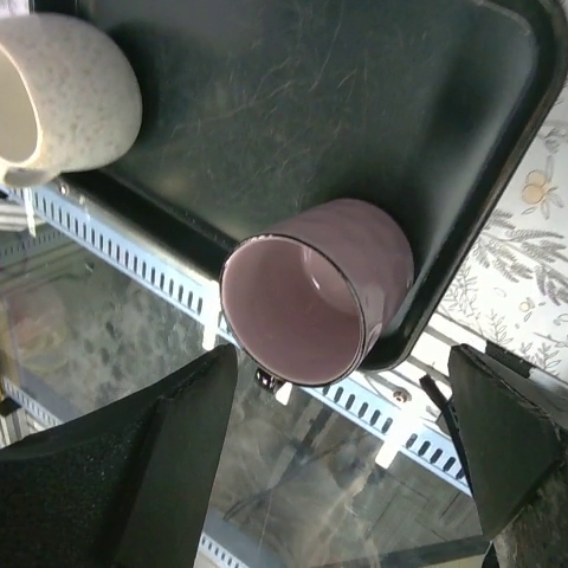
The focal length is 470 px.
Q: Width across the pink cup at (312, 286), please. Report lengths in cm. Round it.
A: approximately 11 cm
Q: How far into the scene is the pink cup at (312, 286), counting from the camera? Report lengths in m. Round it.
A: approximately 0.32 m
